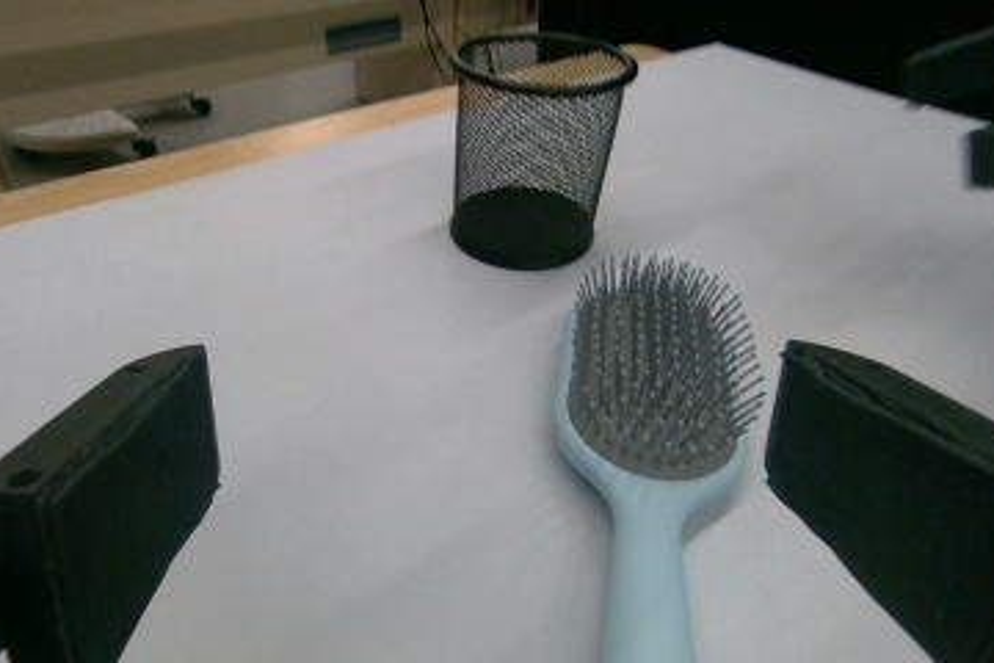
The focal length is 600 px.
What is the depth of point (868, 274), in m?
0.321
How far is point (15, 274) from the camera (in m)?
0.320
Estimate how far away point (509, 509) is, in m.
0.213
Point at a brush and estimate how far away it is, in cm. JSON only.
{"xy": [658, 399], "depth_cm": 21.5}
